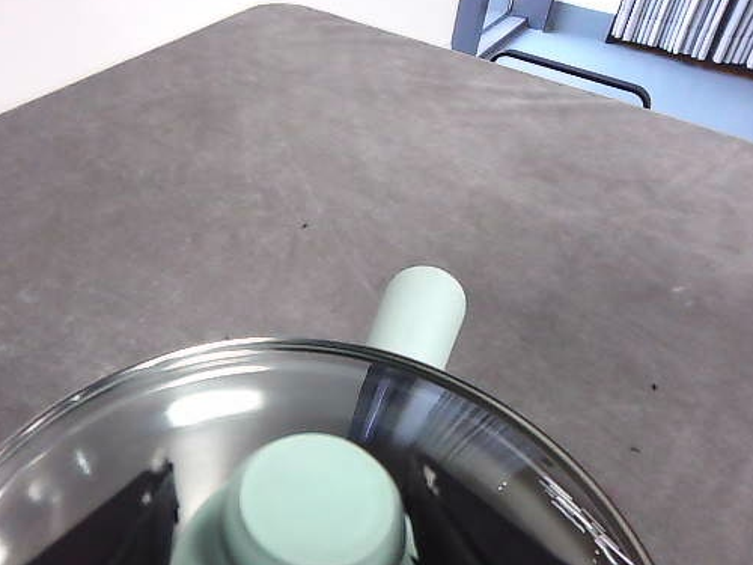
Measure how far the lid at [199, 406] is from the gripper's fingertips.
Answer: 62 mm
